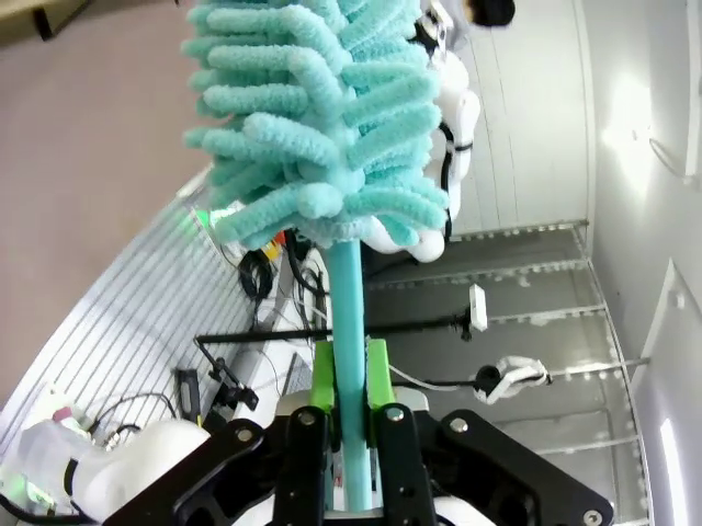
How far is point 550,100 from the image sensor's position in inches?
121.92

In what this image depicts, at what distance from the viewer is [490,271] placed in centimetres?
376.6

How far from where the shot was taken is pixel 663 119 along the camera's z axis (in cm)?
175.5

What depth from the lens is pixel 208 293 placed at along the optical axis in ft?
3.408

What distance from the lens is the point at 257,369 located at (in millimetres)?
1038

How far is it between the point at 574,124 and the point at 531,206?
1005 millimetres

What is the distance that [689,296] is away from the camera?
5.761 ft

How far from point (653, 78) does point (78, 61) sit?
2.734 m

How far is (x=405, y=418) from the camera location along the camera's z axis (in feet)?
0.351

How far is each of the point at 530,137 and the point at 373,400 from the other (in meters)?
3.886

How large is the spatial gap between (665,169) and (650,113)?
374mm

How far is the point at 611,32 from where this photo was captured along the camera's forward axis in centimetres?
211.2

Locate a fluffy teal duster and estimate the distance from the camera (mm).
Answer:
[319,122], 93 mm

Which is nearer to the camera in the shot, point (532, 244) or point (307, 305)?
point (307, 305)

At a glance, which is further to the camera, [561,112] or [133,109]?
[561,112]

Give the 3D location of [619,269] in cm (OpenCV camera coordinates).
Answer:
(235.4, 0.4, 298.0)

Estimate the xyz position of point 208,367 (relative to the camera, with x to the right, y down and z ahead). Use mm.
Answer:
(-383, 264, 993)

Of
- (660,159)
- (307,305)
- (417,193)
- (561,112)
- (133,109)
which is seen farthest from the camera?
(561,112)
